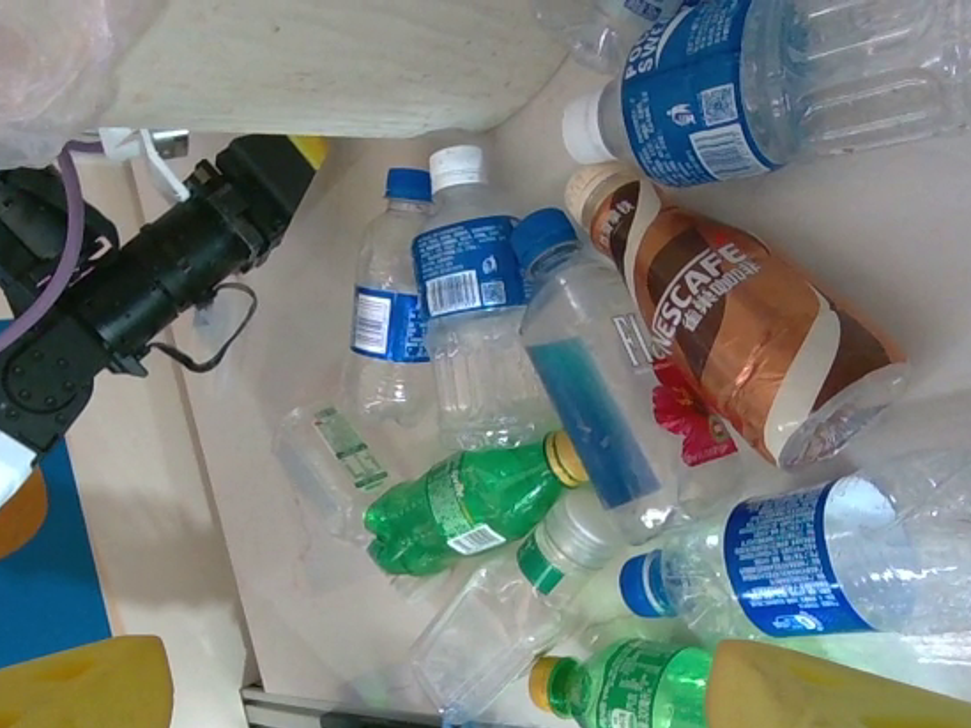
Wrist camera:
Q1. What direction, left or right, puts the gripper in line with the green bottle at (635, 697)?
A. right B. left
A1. A

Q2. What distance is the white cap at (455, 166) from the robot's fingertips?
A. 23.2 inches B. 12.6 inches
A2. B

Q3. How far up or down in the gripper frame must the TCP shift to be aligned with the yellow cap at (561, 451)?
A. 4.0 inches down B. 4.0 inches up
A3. A

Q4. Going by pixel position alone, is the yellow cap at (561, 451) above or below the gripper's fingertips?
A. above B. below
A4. A

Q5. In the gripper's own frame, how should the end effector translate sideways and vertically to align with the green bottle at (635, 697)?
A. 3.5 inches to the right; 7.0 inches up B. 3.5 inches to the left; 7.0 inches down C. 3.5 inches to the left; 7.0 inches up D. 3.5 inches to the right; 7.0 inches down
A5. D

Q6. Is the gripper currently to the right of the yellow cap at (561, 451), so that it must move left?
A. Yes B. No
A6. B

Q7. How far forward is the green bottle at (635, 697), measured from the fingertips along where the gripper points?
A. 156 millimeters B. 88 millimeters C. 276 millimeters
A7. A

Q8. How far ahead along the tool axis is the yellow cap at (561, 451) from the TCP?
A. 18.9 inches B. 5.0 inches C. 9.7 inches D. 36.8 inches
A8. C

